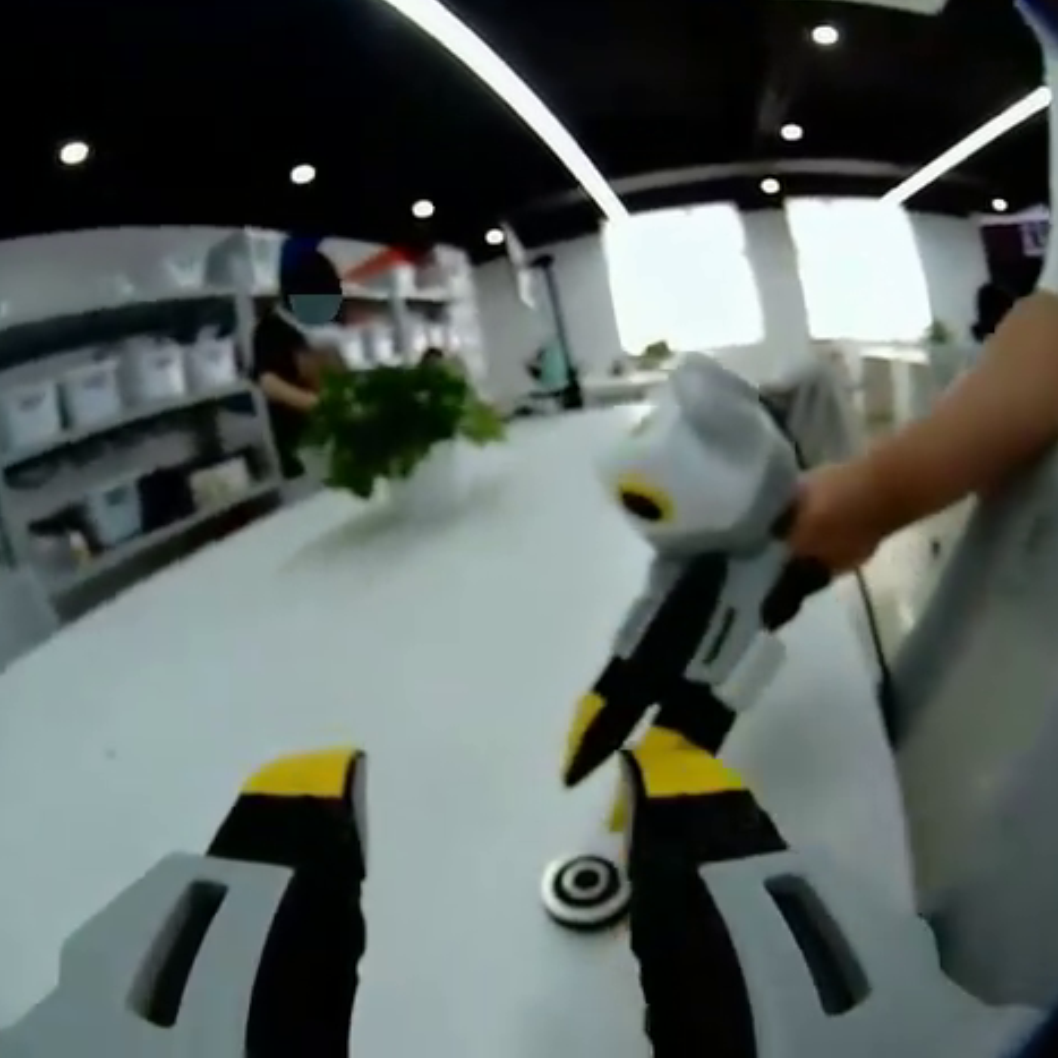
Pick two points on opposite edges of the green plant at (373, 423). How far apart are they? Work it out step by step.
Actual size ≈ 26.8 cm
Opposite edges: (319, 447), (466, 384)
Apparent size = sqrt((466 - 319)^2 + (447 - 384)^2) = 160 px
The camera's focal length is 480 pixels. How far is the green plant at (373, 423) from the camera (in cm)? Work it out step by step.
Depth = focal length * actual size / apparent size = 480 * 26.8 / 160 = 80.4 cm
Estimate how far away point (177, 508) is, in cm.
198.9
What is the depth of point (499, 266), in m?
4.698
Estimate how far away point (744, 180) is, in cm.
346.1
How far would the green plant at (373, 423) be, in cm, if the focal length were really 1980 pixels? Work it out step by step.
Depth = focal length * actual size / apparent size = 1980 * 26.8 / 160 = 331.6 cm
